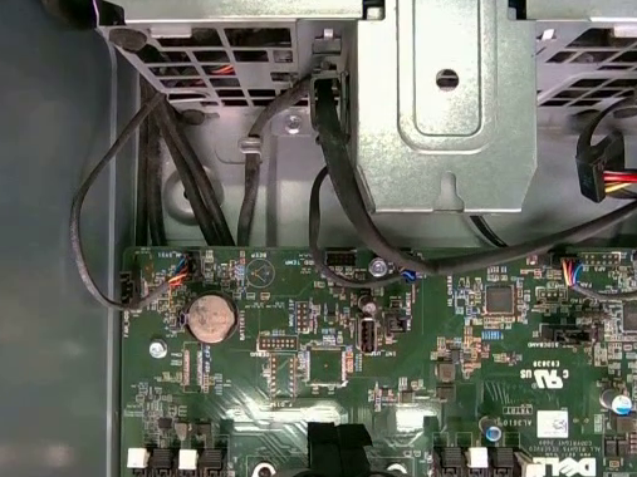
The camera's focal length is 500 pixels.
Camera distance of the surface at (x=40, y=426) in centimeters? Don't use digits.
Fifteen centimetres.

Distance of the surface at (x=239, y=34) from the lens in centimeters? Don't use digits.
Fifteen centimetres.

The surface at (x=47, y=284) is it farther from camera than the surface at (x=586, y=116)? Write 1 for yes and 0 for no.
0

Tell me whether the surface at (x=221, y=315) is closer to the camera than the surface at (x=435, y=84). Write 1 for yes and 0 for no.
0

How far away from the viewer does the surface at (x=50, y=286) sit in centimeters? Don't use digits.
Sixteen centimetres.

